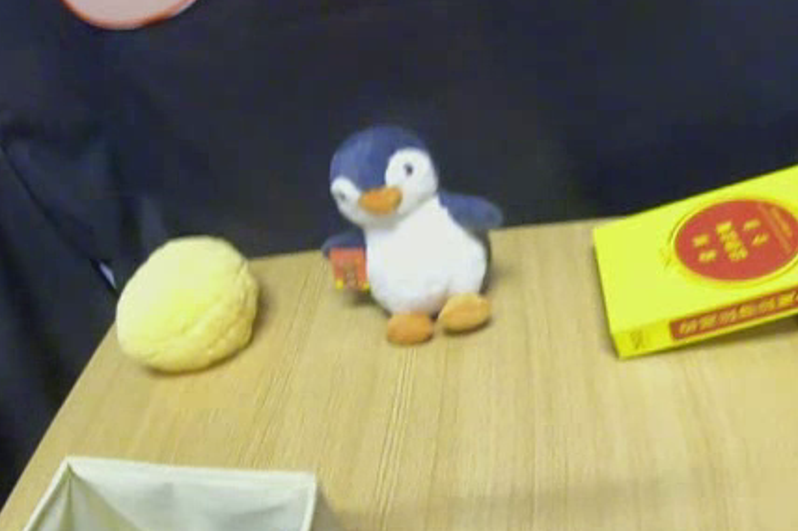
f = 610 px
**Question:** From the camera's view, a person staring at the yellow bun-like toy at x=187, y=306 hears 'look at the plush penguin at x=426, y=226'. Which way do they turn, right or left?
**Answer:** right

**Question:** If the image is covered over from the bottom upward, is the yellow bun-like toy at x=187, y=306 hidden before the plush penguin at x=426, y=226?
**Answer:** yes

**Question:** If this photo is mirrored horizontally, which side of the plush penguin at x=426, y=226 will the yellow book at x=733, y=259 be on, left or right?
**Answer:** left

